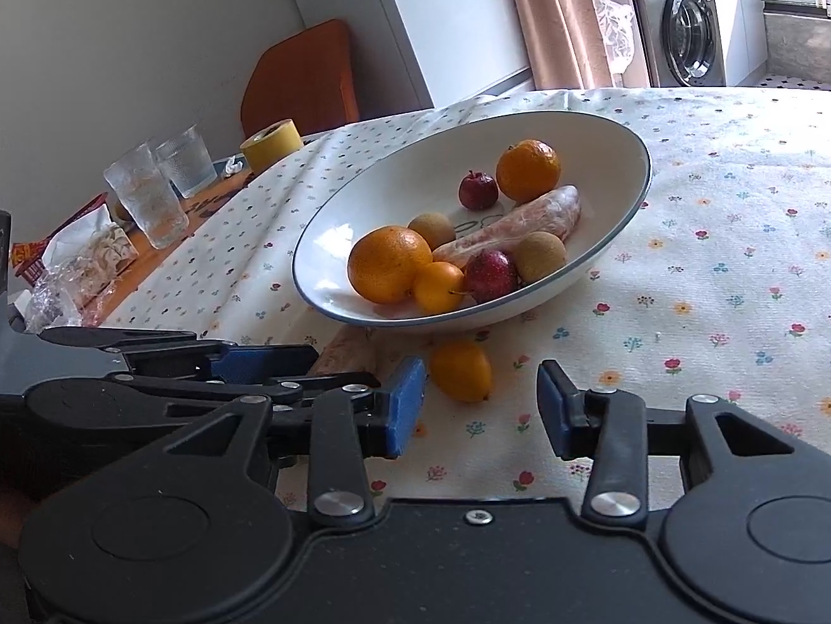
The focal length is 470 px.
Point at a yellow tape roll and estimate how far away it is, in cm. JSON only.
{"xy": [273, 148], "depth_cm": 54.8}
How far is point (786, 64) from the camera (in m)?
2.06
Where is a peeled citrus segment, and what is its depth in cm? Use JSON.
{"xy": [345, 350], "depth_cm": 21.3}
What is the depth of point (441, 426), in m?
0.18
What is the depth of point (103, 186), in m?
1.01
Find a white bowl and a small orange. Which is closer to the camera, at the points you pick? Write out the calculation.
White bowl: pixel (314, 242), depth ≈ 27.3 cm
Small orange: pixel (461, 368), depth ≈ 18.4 cm
Comparison: 18.4 < 27.3
Answer: small orange
